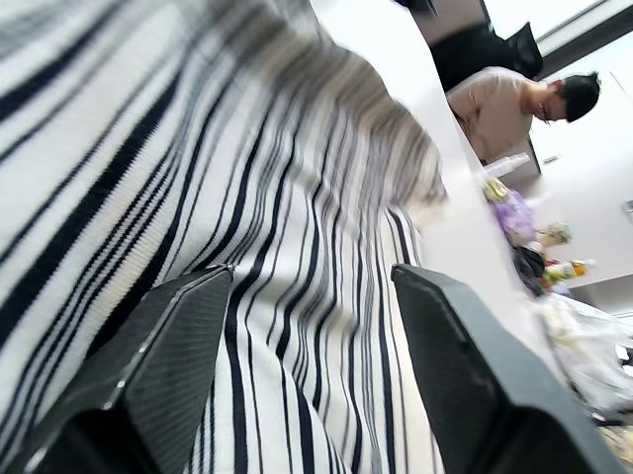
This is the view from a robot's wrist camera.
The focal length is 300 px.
**Question:** The point at (x=135, y=244) closer than the striped cloth seen at (x=296, y=178)?
A: No
B: Yes
**Answer:** B

**Question:** The point at (x=253, y=287) closer than the point at (x=412, y=183)?
A: No
B: Yes
**Answer:** B

**Question:** The point at (x=496, y=99) closer than the point at (x=59, y=270)?
A: No
B: Yes
**Answer:** A

**Question:** Is the point at (x=259, y=439) less than 22 cm out from the lens?
A: No
B: Yes
**Answer:** B

**Question:** Depth to the point at (x=167, y=246), please.
A: 9 cm
B: 14 cm
**Answer:** A

**Question:** Work out how far the point at (x=167, y=246) is from the striped cloth seen at (x=296, y=178).
A: 15 cm
B: 8 cm
**Answer:** B

